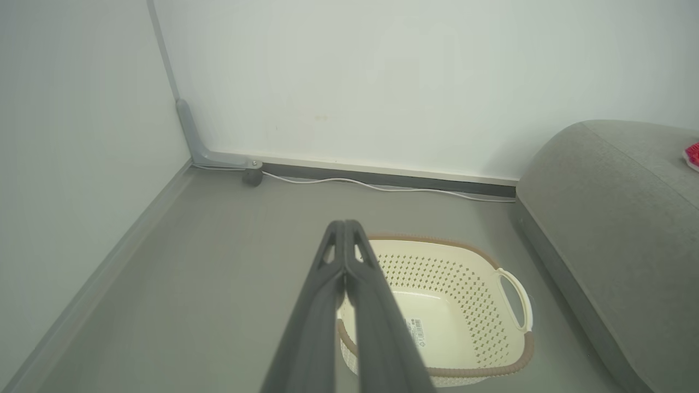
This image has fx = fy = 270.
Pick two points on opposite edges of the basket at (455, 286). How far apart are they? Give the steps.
True span: about 24.0 cm
Edges: (434, 239), (496, 375)
Span in the image = sqrt((496 - 434)^2 + (375 - 239)^2) = 149 px
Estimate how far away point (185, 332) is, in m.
0.50
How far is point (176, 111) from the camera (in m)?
0.71
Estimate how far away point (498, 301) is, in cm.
46.7
